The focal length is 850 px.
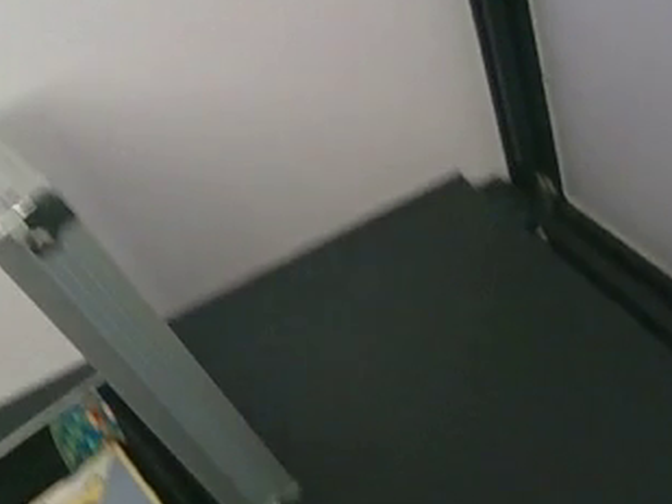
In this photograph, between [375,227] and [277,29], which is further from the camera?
[375,227]

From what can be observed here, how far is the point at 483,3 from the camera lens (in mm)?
553

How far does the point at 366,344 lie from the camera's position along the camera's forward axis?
0.53 metres

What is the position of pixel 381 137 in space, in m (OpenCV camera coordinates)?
(0.032, -0.080, 0.612)

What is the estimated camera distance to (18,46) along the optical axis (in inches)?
19.35

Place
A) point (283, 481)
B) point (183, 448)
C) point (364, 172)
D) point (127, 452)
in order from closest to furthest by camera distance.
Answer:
point (183, 448) → point (283, 481) → point (127, 452) → point (364, 172)

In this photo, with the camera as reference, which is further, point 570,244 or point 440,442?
point 570,244

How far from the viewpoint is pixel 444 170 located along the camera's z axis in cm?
64.5

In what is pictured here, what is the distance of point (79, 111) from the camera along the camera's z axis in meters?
0.52

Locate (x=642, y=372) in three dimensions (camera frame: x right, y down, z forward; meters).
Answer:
(0.162, 0.064, 0.449)

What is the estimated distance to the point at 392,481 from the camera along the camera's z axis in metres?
0.44

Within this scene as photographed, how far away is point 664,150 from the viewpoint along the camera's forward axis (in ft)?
1.58

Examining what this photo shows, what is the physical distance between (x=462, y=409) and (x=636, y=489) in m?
0.10

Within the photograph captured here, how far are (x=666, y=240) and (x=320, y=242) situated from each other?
0.789 feet

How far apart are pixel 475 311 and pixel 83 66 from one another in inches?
10.99

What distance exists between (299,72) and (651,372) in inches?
11.27

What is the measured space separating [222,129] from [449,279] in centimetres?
17.8

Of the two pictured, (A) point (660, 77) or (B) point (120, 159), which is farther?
(B) point (120, 159)

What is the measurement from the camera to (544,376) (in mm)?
468

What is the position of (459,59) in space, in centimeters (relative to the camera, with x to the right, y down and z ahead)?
(8.6, -13.3, 60.2)

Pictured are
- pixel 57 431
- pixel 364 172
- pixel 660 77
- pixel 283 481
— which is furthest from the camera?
pixel 364 172

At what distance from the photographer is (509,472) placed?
42.6cm

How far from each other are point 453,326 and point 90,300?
0.28 metres
